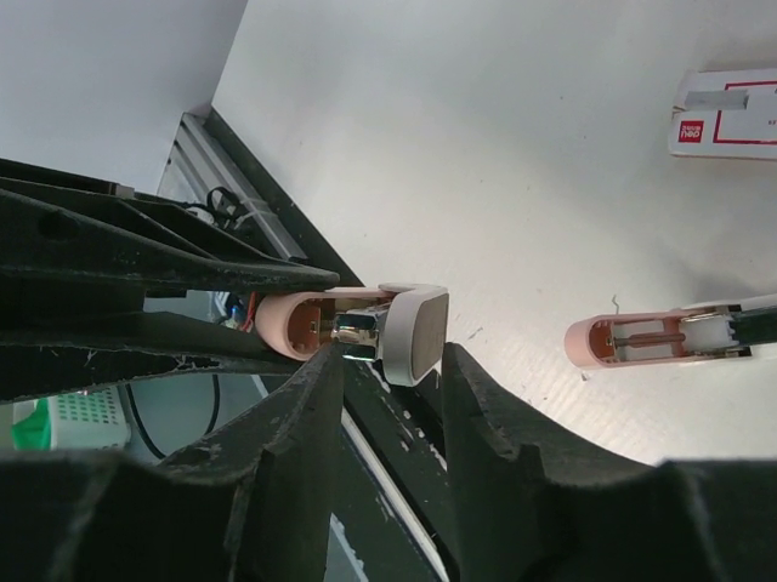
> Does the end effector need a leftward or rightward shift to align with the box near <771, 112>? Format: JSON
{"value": "right"}
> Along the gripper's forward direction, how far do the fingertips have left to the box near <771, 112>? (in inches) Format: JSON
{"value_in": 4.5}
